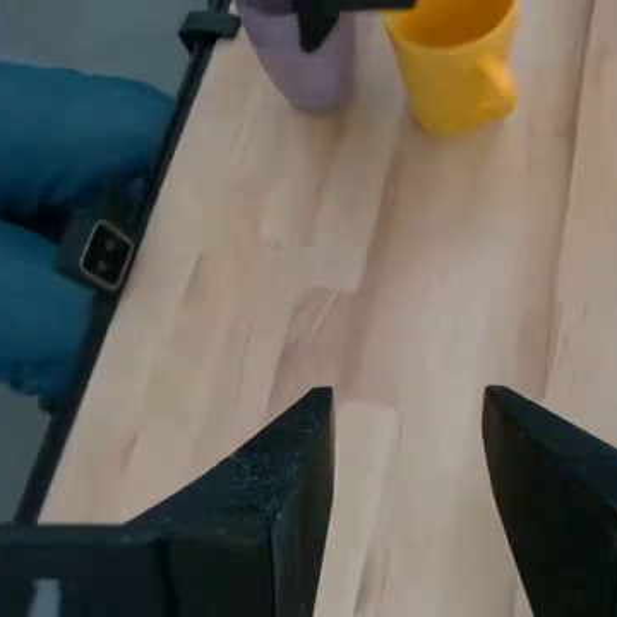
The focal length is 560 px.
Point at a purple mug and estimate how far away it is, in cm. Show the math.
Position in the image: (311, 77)
Edge pixels: (257, 56), (355, 56)
Size in the image = 355 − 257 = 98 px
Real size ≈ 7.6 cm
Distance from the camera = focal length × real size / size in the image = 560 × 7.6 / 98 = 43.4 cm
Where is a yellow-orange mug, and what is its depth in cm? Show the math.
Position in the image: (460, 71)
Edge pixels: (400, 67), (509, 67)
Size in the image = 509 − 400 = 109 px
Real size ≈ 7.5 cm
Distance from the camera = focal length × real size / size in the image = 560 × 7.5 / 109 = 38.5 cm
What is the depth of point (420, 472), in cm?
36.2
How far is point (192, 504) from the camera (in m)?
0.061
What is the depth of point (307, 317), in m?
0.414
